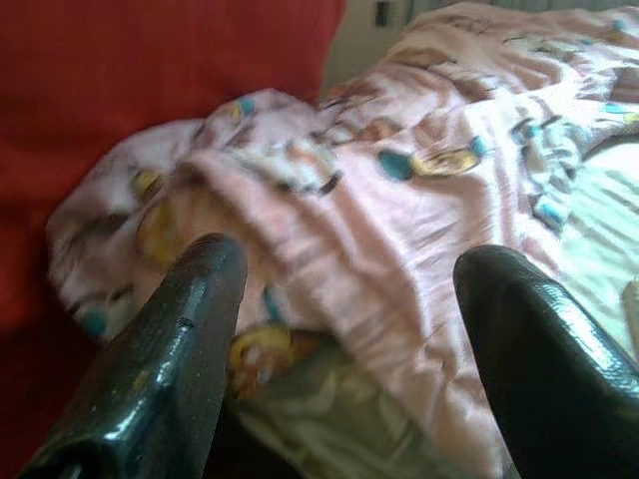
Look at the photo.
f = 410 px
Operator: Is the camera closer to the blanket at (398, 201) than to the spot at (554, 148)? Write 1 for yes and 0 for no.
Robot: 1
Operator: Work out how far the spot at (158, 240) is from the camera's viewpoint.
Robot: 14.4 inches
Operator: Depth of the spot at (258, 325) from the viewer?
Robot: 12.6 inches
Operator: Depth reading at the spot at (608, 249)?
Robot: 16.8 inches
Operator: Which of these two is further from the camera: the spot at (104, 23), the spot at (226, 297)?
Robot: The spot at (104, 23)
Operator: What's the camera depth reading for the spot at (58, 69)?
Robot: 13.1 inches
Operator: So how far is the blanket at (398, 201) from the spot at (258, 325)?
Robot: 7.6 inches
